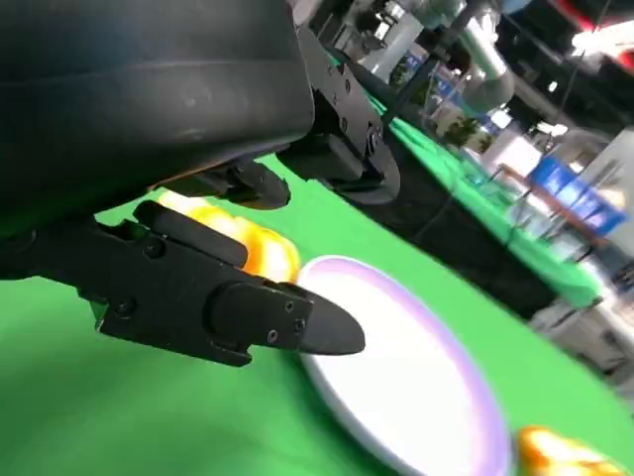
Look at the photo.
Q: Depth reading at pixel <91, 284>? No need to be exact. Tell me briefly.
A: Close to 0.08 meters.
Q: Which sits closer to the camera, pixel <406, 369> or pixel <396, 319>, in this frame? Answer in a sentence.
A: The nearer one is pixel <406, 369>.
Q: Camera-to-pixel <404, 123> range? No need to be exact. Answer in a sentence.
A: I'd say 0.99 meters.
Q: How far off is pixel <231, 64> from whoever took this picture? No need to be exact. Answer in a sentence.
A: It's about 0.07 meters away.
